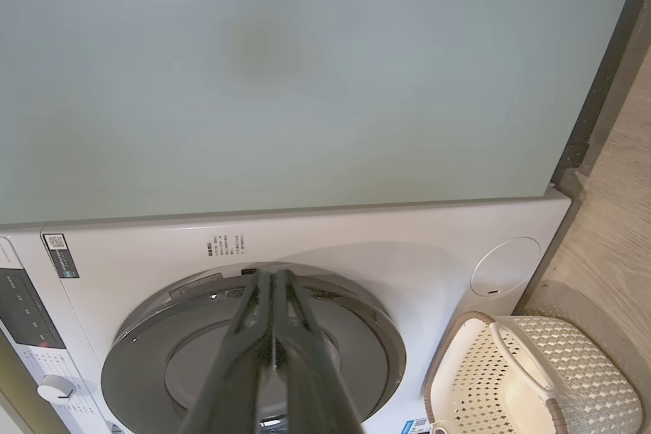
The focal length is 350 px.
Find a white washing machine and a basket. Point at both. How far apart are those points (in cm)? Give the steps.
White washing machine: pixel (109, 294), depth ≈ 43.8 cm
Basket: pixel (525, 366), depth ≈ 40.2 cm
Gap across the image ≈ 51.7 cm
Depth gap = 43.8 − 40.2 = 3.6 cm
Distance = √(gap across the image² + depth gap²) = √(51.7² + 3.6²) = 51.8 cm
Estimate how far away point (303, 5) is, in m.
0.295
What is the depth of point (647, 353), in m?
0.386
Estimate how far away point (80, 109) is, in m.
0.316
